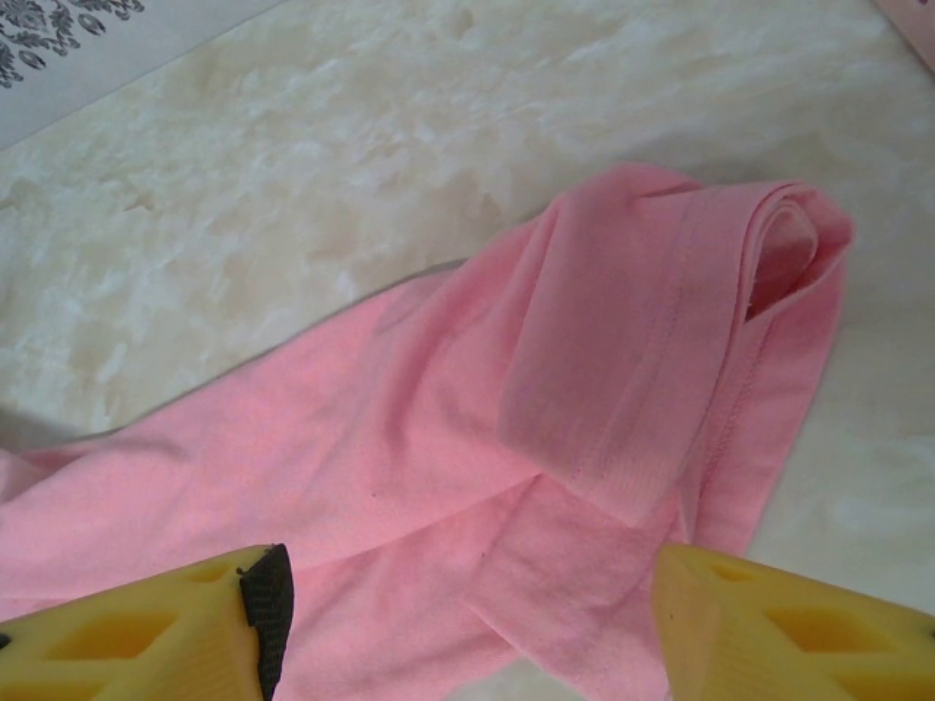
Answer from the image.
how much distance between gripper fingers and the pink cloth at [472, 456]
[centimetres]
10.4 centimetres
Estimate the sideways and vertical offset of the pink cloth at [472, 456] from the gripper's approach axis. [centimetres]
0.1 centimetres right and 4.4 centimetres down
